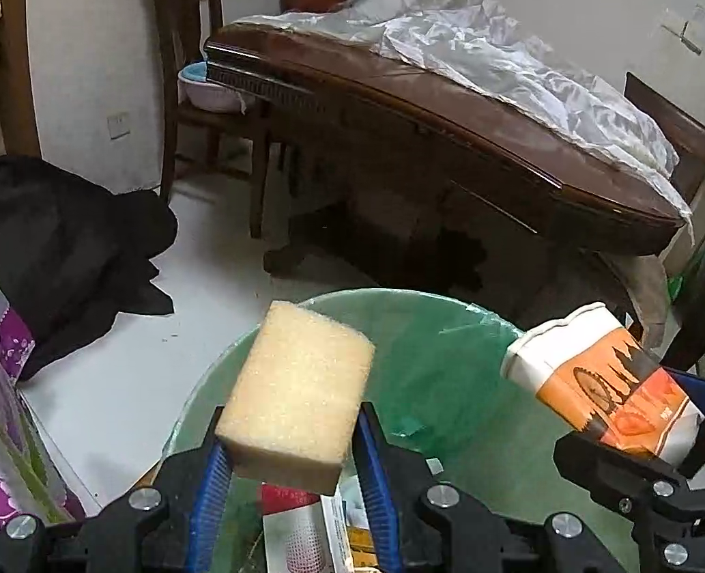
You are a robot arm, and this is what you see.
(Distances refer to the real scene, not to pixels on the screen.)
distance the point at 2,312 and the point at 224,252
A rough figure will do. 34 in
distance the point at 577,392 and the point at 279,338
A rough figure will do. 4 in
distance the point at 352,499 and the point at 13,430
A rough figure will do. 13 in
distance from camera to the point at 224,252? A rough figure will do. 54 in
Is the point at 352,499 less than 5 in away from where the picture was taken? No
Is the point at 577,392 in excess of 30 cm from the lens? No
